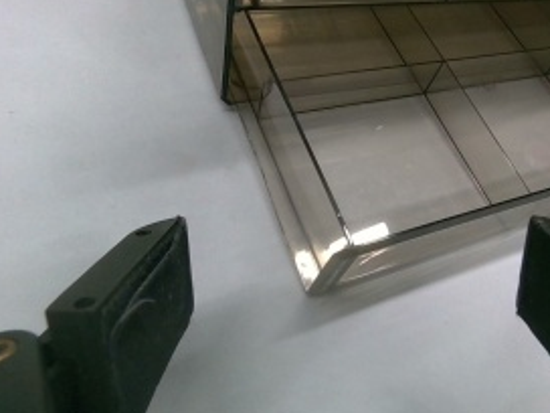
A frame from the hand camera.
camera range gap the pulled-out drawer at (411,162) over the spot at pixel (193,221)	1.0 inches.
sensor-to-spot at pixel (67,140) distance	5.8 inches.
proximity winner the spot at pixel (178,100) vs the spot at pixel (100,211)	The spot at pixel (100,211).
